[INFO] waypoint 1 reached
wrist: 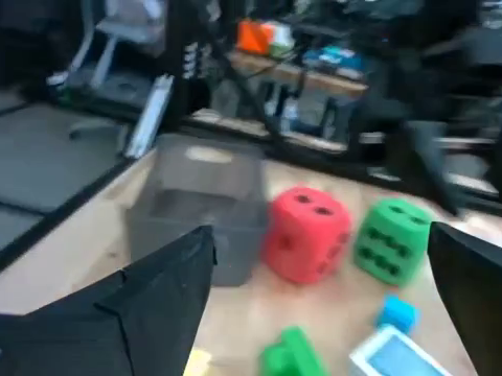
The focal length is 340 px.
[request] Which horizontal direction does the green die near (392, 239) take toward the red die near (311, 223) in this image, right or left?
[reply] left
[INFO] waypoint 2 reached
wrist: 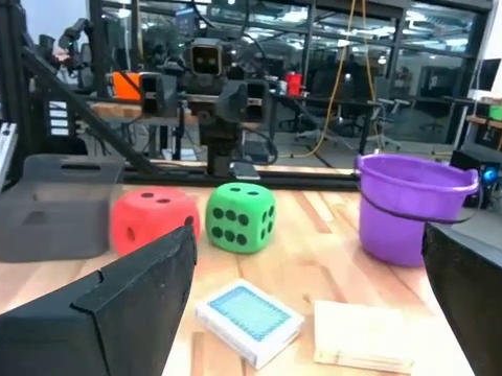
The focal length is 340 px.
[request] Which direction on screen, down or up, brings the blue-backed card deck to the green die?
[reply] up
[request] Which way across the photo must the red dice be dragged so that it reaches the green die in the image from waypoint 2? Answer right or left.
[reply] right
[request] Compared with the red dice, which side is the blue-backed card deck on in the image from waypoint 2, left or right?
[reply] right
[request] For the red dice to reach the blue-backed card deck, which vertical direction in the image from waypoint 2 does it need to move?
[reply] down
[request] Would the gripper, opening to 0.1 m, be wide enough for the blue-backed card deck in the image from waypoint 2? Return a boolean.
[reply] true
